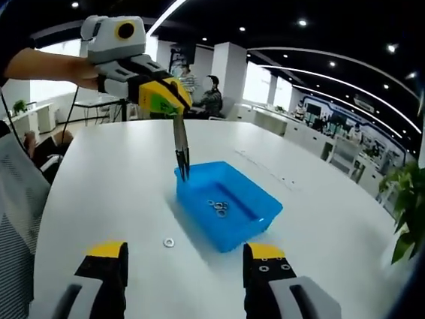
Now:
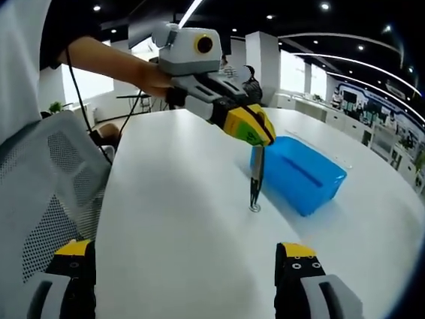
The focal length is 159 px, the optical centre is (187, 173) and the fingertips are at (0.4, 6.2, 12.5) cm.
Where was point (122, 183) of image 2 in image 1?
[56, 207]
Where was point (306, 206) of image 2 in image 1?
[228, 241]
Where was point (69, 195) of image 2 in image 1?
[16, 215]
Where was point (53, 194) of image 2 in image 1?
[3, 214]
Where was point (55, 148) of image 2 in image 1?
[2, 170]
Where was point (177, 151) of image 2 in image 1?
[117, 167]
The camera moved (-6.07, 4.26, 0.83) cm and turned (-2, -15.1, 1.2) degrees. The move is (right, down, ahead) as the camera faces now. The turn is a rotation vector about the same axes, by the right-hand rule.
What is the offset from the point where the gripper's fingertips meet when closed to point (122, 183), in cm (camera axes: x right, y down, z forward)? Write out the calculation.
Match in image 1: (56, 207)
Lens distortion: too large to triangulate
Estimated depth ≈ 26.1 cm
Right of the camera ≈ -11.3 cm
Down from the camera ≈ 1.7 cm
From the fingertips = (right, down, depth) - fingertips = (-11.3, 1.7, 26.1) - (0.4, 6.2, 12.5) = (-11.7, -4.5, 13.6) cm
Between the fingers? no
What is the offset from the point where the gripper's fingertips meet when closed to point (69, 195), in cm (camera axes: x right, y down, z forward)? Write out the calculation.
Match in image 1: (16, 215)
Lens distortion: too large to triangulate
Estimated depth ≈ 19.4 cm
Right of the camera ≈ -18.1 cm
Down from the camera ≈ 3.4 cm
From the fingertips = (right, down, depth) - fingertips = (-18.1, 3.4, 19.4) - (0.4, 6.2, 12.5) = (-18.5, -2.8, 6.9) cm
Between the fingers? no
